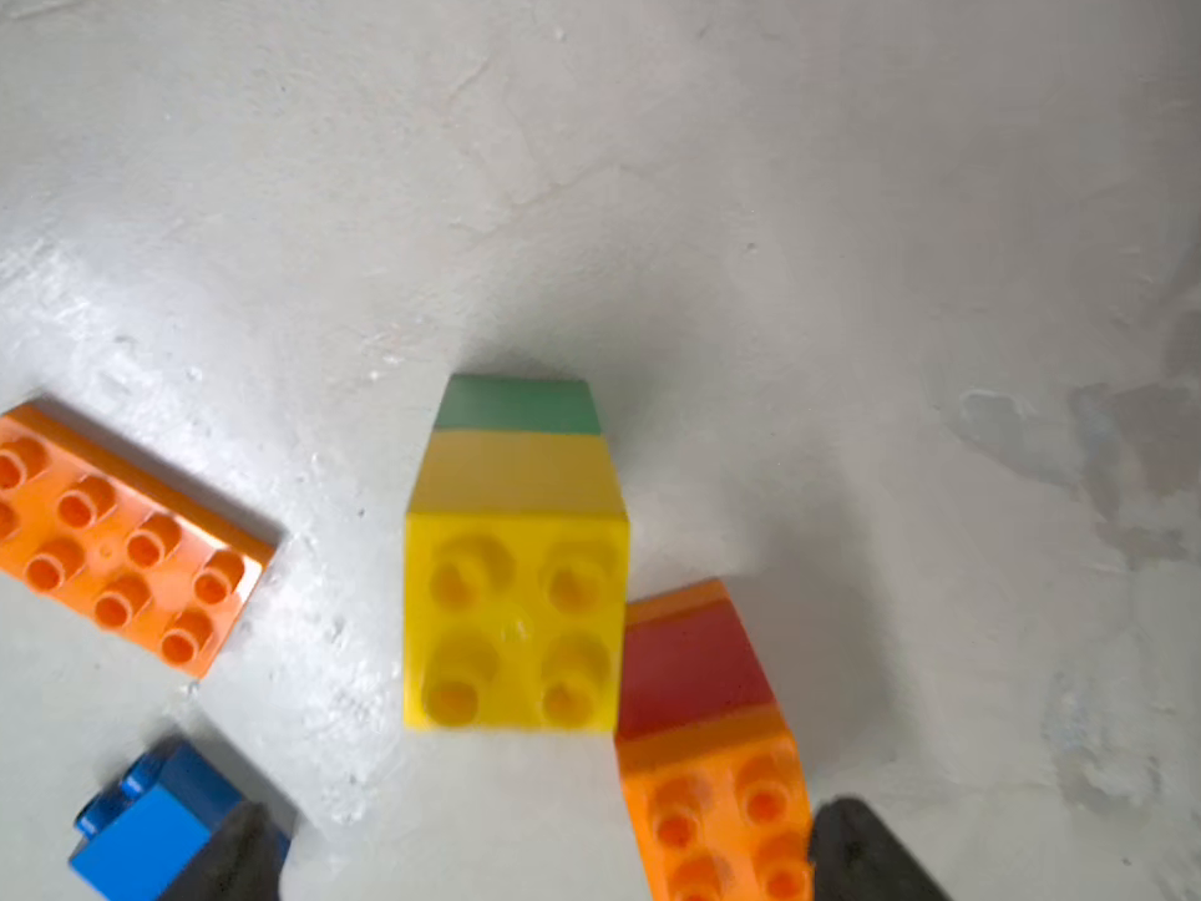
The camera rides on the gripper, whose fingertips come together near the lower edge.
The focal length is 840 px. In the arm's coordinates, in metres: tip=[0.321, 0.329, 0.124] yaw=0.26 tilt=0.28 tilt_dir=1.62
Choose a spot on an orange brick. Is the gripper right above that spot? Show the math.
Orange brick: at (82, 525)
Going straight down, the gripper lands at: (540, 723)
Offset right in the picture ≈ -0.096 m
Offset up in the picture ≈ 0.005 m
Picture right, in the arm's axes = (cos(yaw), sin(yaw)) = (cos(0.26), sin(0.26)) = (0.966, 0.257)
Picture up, in the arm's axes = (-sin(yaw), cos(yaw)) = (-0.257, 0.966)
Move = offset right × picture right + offset up × picture up = -0.096 × (0.966, 0.257) + 0.005 × (-0.257, 0.966) = (-0.094, -0.020) m
Target = tip + move = (0.321, 0.329) + (-0.094, -0.020) = (0.227, 0.309) m
Length of the move = √((-0.094)² + (-0.020)²) = 0.096 m
Lined up (within 0.02 m)? 0.096 ≥ 0.02, so no
